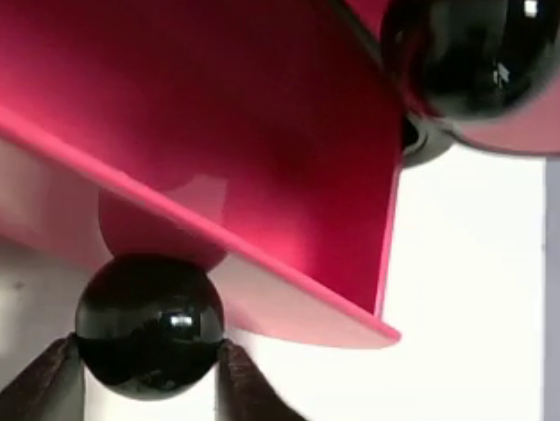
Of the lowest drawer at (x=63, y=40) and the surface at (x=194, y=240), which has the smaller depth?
The surface at (x=194, y=240), by the look of it.

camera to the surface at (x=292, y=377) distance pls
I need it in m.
That's 0.253m.

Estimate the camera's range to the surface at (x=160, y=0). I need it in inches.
It's roughly 6.6in from the lens.

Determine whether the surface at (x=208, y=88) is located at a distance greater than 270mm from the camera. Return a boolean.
false

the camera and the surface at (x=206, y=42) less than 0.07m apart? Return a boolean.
false

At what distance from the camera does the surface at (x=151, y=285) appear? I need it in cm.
13.2cm from the camera.

